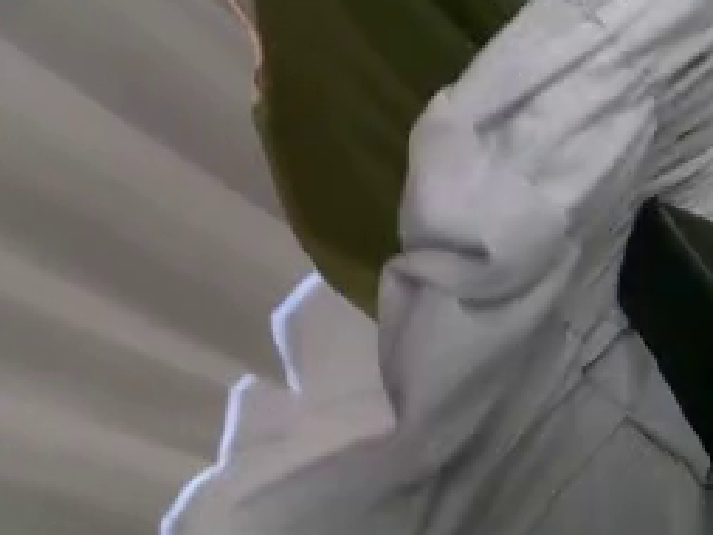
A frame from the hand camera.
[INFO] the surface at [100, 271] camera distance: 126.1 centimeters
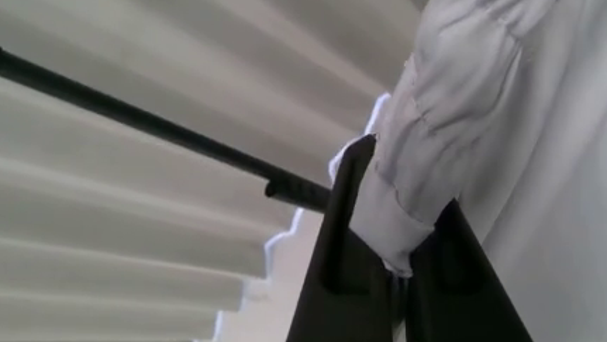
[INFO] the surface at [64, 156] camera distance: 112.7 centimeters
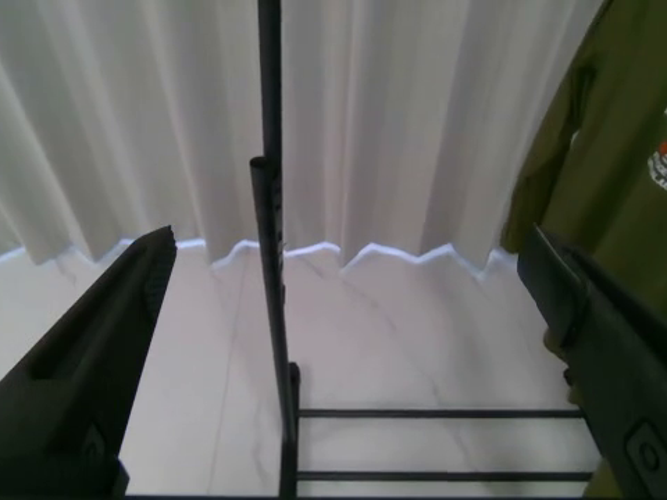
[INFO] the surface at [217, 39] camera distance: 100.9 centimeters
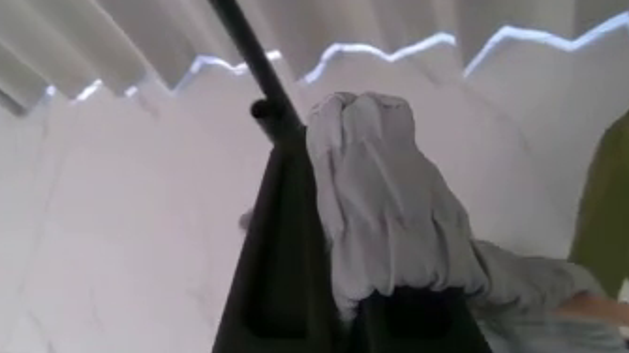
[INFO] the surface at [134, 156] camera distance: 162.8 centimeters
